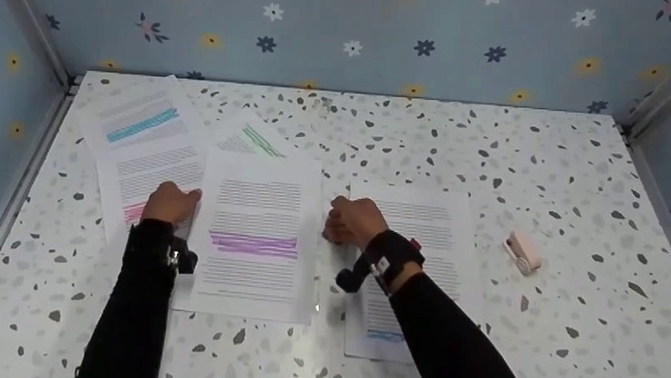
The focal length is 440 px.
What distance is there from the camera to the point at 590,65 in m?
0.866

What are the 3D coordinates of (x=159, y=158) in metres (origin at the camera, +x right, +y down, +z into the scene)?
(-0.321, -0.056, 0.779)

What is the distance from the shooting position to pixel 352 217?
2.073 feet

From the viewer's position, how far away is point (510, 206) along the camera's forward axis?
2.681ft

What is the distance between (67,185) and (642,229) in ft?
3.291

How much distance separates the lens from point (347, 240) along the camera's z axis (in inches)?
28.79

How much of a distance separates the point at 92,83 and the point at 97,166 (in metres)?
0.216

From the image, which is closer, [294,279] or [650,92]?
[294,279]

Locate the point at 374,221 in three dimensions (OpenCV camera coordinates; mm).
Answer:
(53, 44, 622)

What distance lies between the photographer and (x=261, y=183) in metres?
0.773

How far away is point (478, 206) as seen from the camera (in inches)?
31.88

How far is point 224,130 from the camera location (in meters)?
0.830

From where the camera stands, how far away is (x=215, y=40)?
2.676ft

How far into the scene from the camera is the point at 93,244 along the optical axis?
2.221 ft

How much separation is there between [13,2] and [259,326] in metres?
0.692

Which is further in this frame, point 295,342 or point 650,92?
point 650,92

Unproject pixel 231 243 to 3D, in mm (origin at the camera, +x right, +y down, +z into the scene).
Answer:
(-171, 89, 711)

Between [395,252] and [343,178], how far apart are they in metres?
0.250

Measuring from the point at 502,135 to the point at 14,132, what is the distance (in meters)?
0.937

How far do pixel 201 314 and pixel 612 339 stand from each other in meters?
0.612
